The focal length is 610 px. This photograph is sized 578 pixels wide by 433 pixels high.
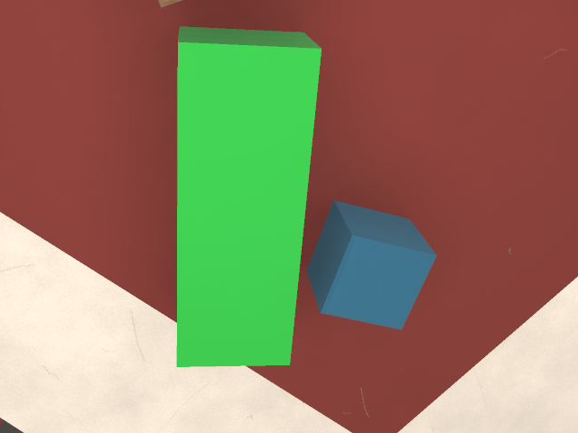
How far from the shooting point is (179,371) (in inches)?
11.12

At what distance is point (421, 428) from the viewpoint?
1.049 feet

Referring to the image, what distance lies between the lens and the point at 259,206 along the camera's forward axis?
21.4cm

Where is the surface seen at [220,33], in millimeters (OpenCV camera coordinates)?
(-23, -63, 208)

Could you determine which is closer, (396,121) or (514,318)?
(396,121)

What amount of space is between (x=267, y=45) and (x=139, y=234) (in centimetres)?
10.1

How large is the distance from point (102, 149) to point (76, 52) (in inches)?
1.46

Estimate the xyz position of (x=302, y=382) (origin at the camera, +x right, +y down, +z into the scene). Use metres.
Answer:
(0.007, 0.081, 0.295)

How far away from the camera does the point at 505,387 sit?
0.315 metres

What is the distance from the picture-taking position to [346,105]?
23.9cm

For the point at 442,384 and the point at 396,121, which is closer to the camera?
the point at 396,121

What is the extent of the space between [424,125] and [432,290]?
0.260 ft

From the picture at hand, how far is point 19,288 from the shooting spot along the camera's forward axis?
0.252m

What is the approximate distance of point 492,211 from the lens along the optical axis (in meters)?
0.269

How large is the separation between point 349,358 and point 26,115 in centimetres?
17.9

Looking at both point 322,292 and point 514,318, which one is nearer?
point 322,292

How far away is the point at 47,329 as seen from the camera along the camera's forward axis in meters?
0.263

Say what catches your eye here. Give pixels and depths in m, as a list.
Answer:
- cube (368,265): 0.230 m
- block (241,191): 0.211 m
